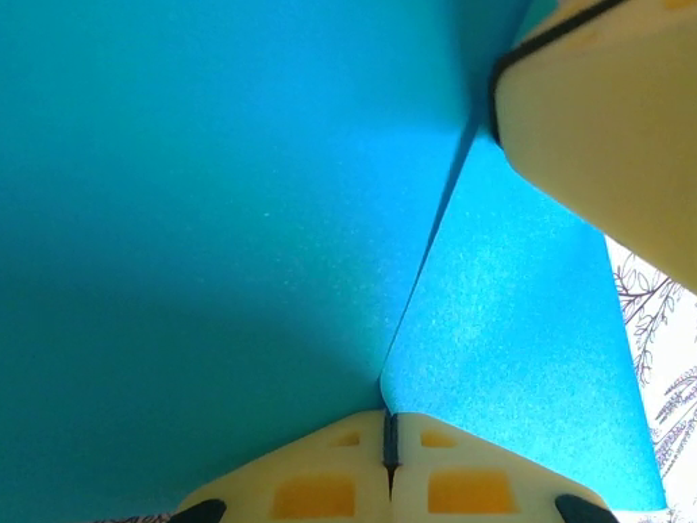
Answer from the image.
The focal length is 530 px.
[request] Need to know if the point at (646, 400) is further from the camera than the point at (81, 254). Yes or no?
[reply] yes
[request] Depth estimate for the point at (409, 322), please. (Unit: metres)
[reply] approx. 0.091 m
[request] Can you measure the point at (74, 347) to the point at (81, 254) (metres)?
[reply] approx. 0.012 m
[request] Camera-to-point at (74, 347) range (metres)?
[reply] approx. 0.066 m
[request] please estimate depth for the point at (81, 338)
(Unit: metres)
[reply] approx. 0.066 m
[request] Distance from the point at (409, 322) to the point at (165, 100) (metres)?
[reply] approx. 0.052 m
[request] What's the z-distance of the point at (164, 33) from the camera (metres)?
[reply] approx. 0.061 m
